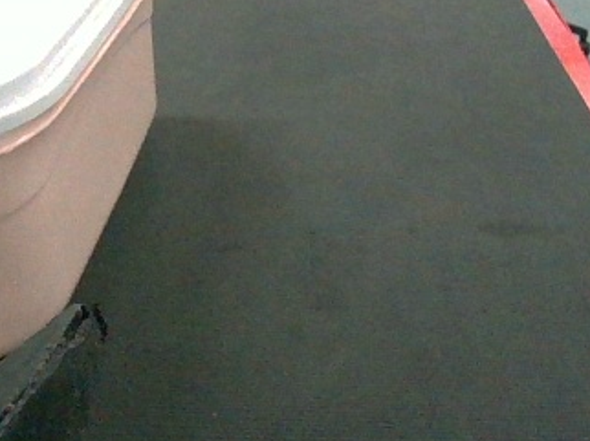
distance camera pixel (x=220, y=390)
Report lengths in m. 0.375 meters.
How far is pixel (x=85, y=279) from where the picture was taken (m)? 0.442 meters.
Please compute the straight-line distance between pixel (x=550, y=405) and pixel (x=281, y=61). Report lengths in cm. 44.3 centimeters.
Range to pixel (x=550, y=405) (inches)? 14.2 inches.
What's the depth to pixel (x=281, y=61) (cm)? 70.3 centimeters.
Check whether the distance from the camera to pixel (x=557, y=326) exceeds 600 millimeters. Nope.
